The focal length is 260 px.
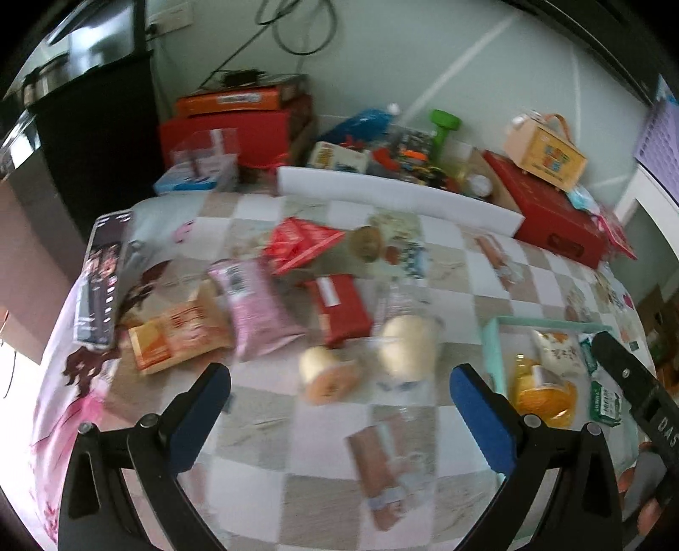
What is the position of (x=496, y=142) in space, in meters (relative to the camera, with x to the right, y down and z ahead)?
(0.411, -0.387, 0.502)

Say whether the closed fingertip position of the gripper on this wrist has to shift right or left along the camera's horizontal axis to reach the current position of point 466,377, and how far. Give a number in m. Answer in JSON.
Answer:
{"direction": "right", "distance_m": 0.051}

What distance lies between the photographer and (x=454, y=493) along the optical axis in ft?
0.514

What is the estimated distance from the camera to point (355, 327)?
21.9cm

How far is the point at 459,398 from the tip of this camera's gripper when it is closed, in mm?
63

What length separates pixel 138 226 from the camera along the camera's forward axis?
0.305 meters

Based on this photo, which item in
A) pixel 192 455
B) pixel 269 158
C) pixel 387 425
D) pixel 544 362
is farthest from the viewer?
pixel 269 158

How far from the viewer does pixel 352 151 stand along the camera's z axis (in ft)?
1.455

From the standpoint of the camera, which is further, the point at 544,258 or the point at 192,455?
the point at 544,258

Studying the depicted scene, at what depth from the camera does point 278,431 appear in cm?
18.3

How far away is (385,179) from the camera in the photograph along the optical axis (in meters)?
0.347

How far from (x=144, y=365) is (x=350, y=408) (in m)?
0.182

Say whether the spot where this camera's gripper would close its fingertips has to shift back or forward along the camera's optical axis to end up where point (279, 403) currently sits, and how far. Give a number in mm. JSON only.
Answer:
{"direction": "forward", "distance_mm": 67}

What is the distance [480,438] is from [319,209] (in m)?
0.308

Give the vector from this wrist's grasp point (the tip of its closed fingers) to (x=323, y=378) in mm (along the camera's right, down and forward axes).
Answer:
(-10, 28, 50)

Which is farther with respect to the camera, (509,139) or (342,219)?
(509,139)

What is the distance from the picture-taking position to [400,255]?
11.86 inches

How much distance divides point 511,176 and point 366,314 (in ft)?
1.606

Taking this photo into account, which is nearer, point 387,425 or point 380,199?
point 387,425

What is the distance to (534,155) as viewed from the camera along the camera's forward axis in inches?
16.46

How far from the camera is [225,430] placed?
0.583ft

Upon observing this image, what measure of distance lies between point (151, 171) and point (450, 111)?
701mm

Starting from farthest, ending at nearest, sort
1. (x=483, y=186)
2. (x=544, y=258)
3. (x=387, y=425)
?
1. (x=483, y=186)
2. (x=544, y=258)
3. (x=387, y=425)

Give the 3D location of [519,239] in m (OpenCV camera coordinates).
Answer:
(0.357, -0.103, 0.416)

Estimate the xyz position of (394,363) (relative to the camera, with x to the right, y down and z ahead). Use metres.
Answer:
(0.044, 0.056, 0.195)

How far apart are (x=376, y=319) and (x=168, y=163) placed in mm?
556

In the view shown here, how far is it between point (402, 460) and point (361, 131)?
580 mm
